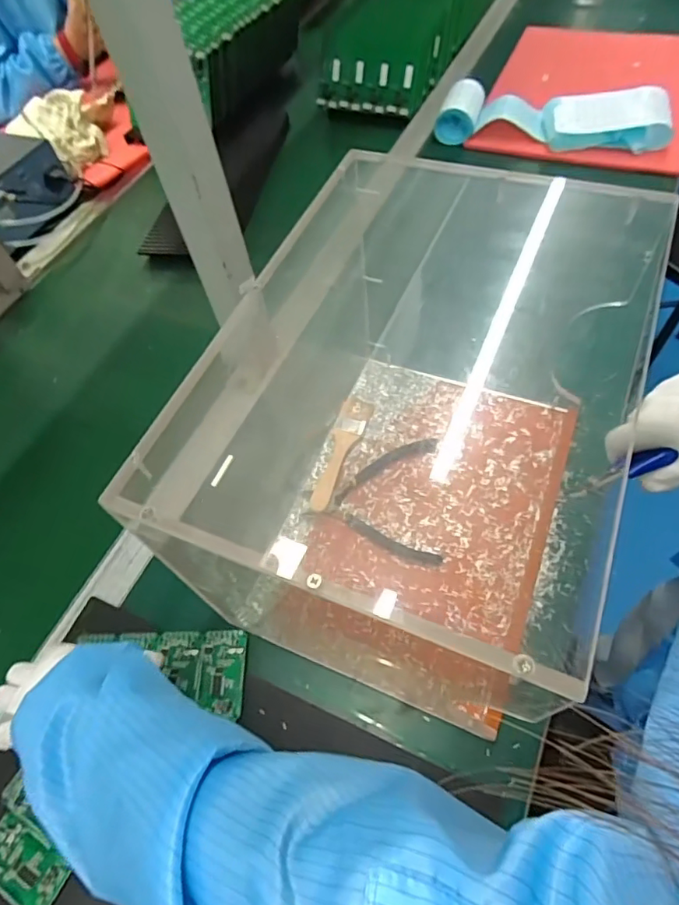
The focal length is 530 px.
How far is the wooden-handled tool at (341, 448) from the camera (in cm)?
56.6
